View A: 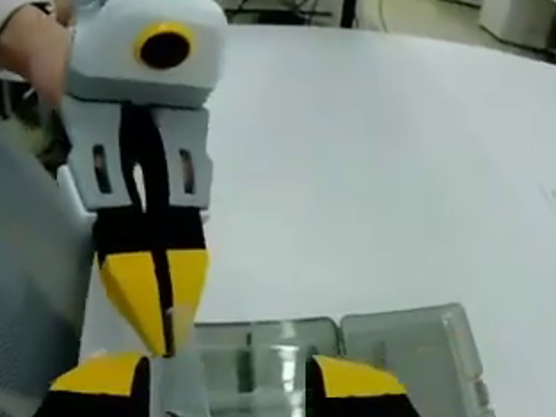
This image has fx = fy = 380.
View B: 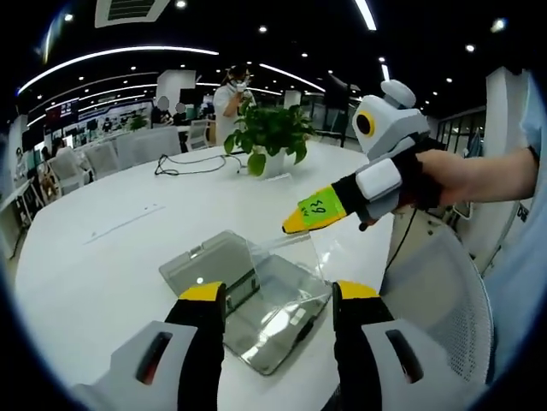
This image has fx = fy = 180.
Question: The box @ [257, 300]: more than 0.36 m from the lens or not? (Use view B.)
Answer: no

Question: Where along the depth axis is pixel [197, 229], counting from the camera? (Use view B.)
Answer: Approximately 0.386 m.

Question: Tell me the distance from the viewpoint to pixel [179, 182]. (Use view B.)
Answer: 0.608 m from the camera.

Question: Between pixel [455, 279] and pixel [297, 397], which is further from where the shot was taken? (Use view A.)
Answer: It would be pixel [455, 279].

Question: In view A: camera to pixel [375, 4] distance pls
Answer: Roughly 3.057 m from the viewpoint.

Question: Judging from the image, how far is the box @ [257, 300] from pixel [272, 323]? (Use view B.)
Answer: Around 0.046 m.

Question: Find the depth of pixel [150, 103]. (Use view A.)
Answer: Around 0.180 m.

